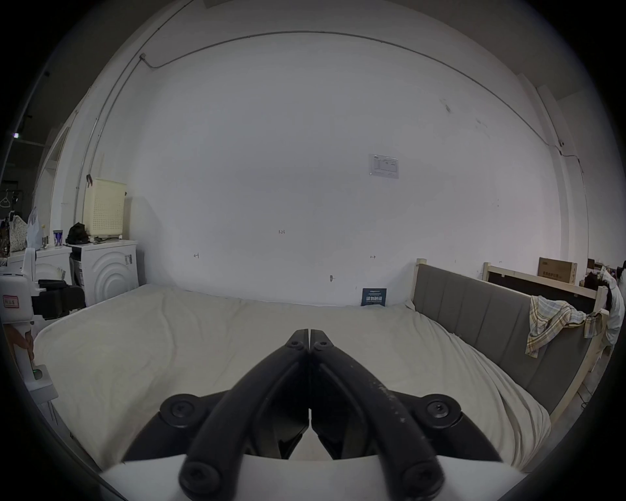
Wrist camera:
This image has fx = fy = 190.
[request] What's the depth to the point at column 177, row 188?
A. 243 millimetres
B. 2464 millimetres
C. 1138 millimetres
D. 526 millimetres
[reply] C.
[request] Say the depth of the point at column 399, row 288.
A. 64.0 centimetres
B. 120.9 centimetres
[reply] B.
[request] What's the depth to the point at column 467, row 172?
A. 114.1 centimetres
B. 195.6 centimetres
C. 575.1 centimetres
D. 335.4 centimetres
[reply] A.
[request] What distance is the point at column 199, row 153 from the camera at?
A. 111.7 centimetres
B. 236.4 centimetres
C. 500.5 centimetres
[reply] A.
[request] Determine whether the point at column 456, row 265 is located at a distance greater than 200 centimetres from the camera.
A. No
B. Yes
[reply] A.
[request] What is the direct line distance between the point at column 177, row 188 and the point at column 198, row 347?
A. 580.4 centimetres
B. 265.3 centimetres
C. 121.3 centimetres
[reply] C.
